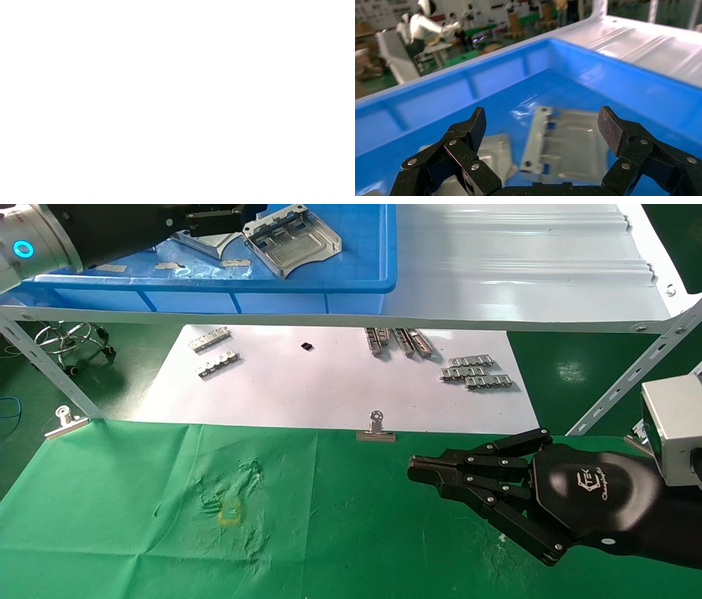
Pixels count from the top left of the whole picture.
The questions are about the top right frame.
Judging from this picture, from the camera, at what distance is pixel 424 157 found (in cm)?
9.4

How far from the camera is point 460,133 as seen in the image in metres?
0.115

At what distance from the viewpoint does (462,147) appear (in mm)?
99

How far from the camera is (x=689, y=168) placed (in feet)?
0.276

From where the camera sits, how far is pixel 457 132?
0.115 m

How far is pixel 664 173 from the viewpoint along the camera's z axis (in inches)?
3.75

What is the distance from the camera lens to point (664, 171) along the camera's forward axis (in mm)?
94

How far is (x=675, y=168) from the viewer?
0.090m

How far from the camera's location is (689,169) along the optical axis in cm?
8.4
